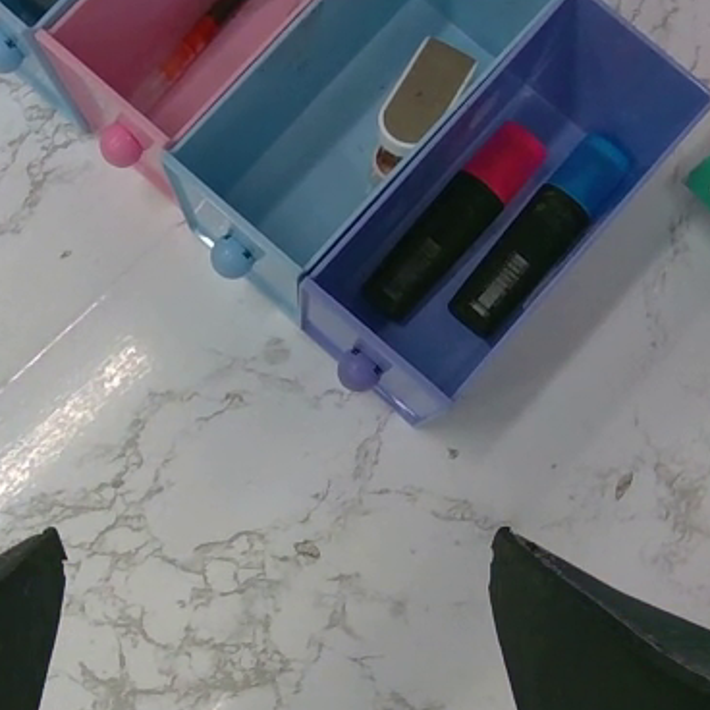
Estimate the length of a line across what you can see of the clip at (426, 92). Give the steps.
Physical size ≈ 6.4 cm
Opposite edges: (375, 173), (455, 47)
Size in pixels = sqrt((455 - 375)^2 + (173 - 47)^2) = 149 px
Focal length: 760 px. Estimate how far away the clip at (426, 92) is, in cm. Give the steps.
Depth = focal length * physical size / size in pixels = 760 * 6.4 / 149 = 32.6 cm
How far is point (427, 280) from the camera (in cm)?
34.6
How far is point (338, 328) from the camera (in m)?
0.303
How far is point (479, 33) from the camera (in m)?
0.364
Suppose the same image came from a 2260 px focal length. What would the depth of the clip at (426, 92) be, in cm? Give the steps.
Depth = focal length * physical size / size in pixels = 2260 * 6.4 / 149 = 97.1 cm
